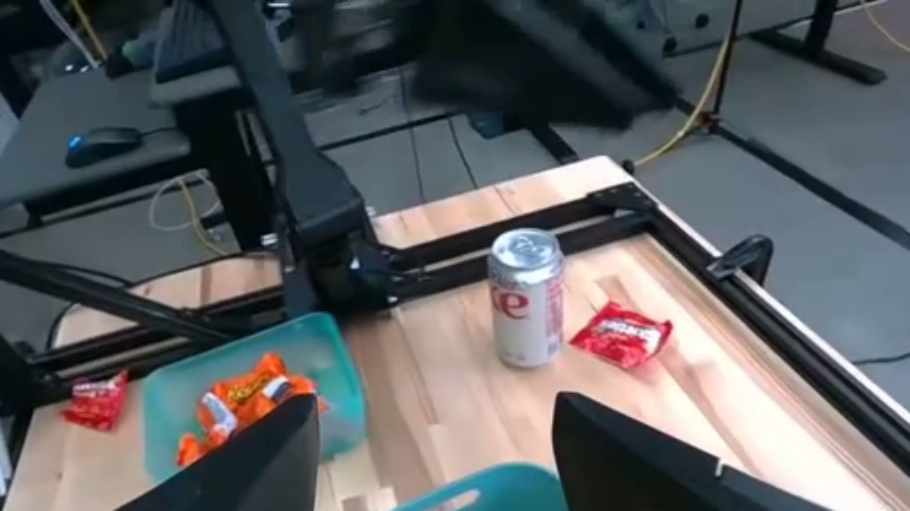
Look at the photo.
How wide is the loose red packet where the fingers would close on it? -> 7 cm
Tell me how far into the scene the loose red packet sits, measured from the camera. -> 55 cm
